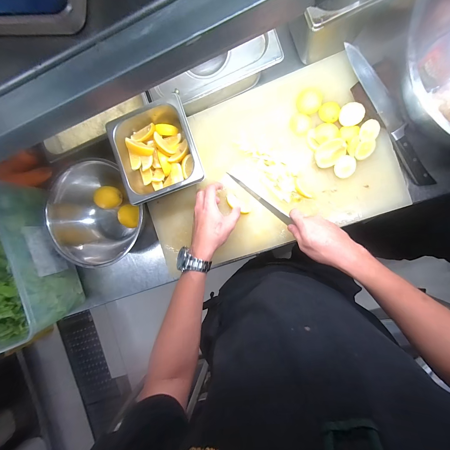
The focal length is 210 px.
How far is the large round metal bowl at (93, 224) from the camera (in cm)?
50.6
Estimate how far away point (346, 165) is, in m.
0.431
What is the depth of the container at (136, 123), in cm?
43.6
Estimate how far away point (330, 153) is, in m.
0.425
